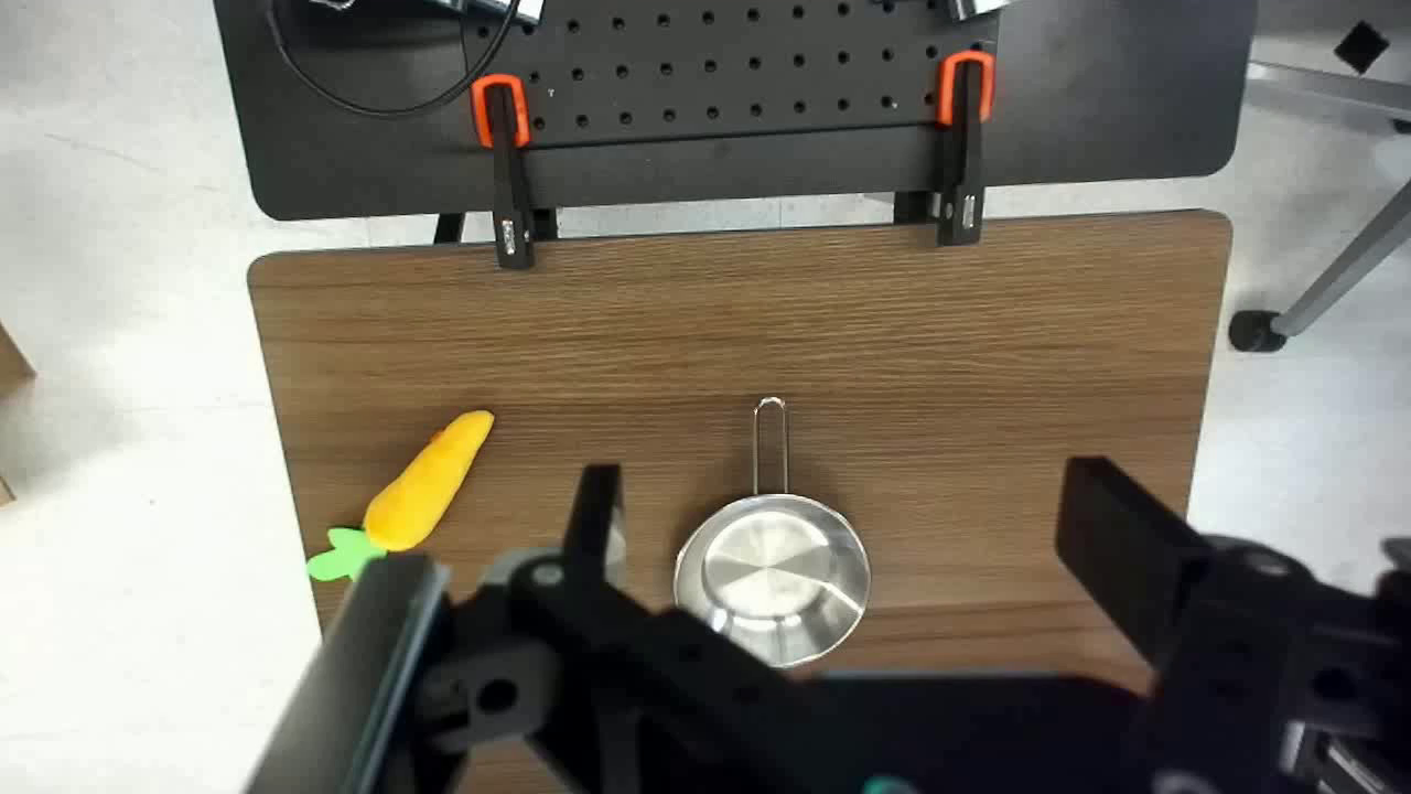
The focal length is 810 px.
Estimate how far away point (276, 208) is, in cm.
49.3
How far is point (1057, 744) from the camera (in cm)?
8.5
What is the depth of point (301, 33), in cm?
46.2
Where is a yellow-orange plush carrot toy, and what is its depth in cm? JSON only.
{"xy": [428, 491], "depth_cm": 50.6}
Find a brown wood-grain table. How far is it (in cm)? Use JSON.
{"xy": [992, 331], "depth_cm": 53.3}
